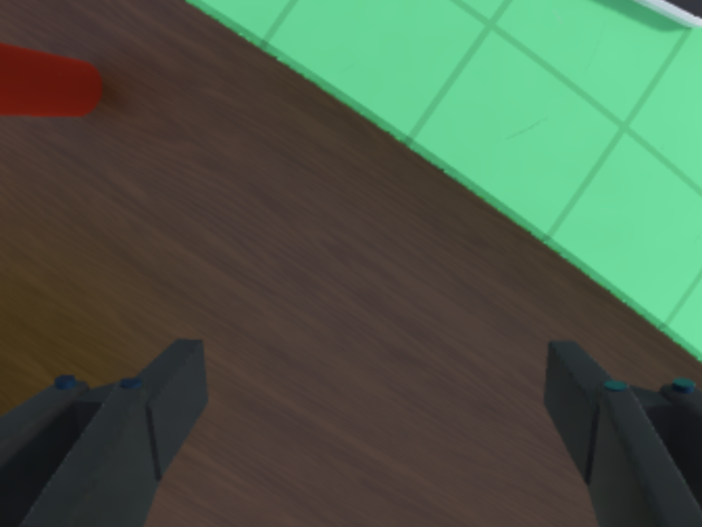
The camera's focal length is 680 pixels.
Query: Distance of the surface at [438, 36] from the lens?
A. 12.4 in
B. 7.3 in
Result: B
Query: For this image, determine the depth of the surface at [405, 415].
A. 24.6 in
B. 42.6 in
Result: B
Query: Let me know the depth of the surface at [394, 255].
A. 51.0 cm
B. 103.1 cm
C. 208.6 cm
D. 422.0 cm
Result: B
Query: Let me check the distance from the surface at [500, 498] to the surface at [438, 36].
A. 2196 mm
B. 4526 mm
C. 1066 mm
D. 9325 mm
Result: C
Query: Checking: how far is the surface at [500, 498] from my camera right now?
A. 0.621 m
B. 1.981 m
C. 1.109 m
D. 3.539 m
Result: C
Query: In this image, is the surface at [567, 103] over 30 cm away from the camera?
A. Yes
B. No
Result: B
